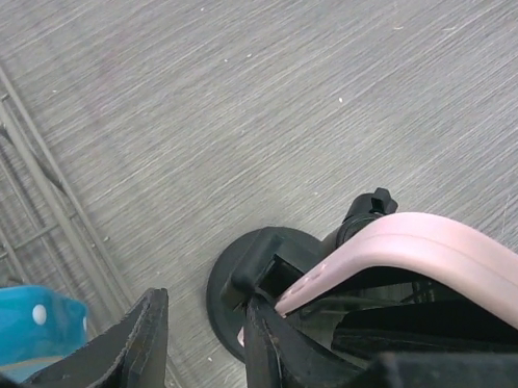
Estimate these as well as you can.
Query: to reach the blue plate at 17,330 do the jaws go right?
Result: Nope.
